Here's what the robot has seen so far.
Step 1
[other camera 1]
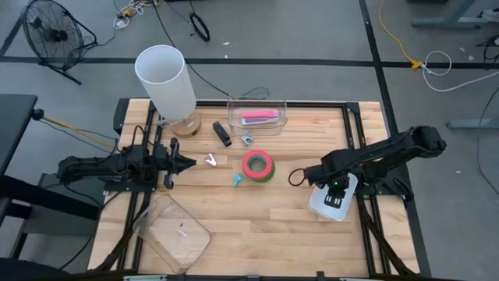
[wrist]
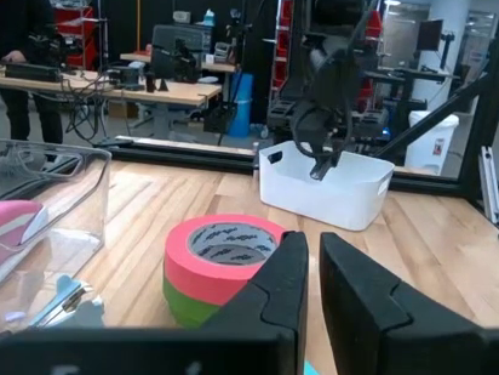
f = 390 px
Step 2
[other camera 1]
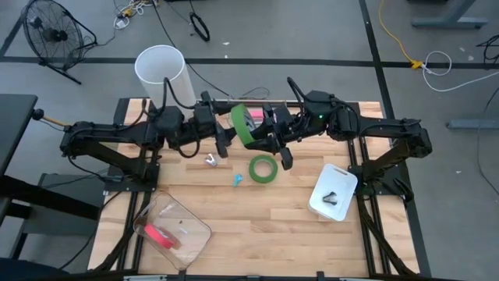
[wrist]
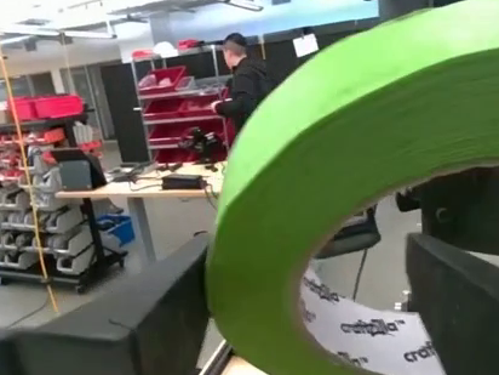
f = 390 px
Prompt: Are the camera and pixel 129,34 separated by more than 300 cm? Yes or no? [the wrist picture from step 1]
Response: Yes

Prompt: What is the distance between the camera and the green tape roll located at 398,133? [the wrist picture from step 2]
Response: I'd estimate 6.4 cm.

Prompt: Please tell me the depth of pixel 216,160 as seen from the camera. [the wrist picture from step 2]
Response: Around 305.2 cm.

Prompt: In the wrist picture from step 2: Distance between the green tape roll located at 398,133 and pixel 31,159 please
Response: Roughly 318.8 cm in a straight line.

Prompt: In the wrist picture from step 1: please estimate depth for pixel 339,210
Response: It's roughly 56.6 cm from the lens.

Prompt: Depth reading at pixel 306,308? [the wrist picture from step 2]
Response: 11.1 cm.

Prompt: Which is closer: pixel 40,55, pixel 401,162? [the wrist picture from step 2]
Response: Pixel 401,162 is closer.

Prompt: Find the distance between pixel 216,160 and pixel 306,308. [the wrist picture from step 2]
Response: About 296.3 cm apart.

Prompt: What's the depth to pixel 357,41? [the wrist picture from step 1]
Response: Roughly 47.2 cm.

